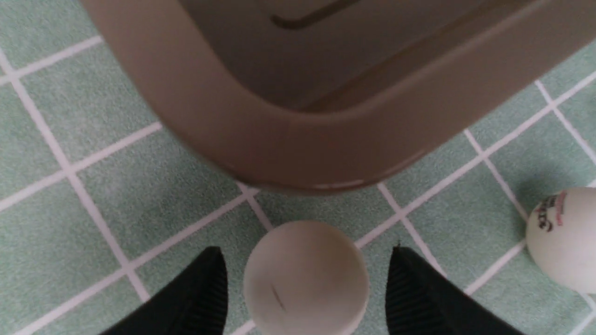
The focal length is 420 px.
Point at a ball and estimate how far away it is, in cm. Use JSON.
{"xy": [561, 221], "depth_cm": 16.8}
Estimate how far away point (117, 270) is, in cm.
15.3
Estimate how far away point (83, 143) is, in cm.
16.1
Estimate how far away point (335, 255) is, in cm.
13.4
